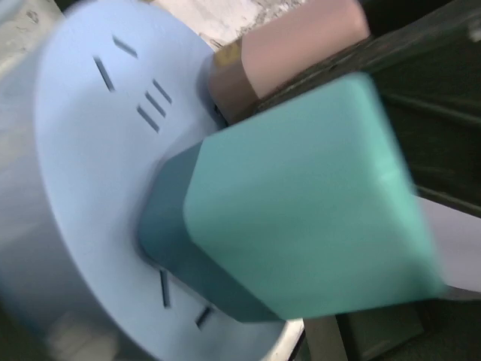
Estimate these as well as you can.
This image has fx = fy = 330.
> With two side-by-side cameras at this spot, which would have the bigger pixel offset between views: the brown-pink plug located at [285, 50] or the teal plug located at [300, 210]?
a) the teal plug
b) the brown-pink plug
a)
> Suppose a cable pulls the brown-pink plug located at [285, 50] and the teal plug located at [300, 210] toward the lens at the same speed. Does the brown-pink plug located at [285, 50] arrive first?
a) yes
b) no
b)
